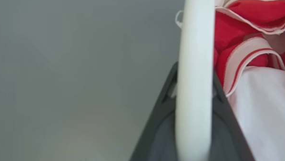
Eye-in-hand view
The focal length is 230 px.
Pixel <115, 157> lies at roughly 25.0 cm from the camera.
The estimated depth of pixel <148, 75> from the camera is 24.4 cm.
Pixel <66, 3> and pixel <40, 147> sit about 14.4 cm from each other.
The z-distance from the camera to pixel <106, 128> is 24.8 cm.
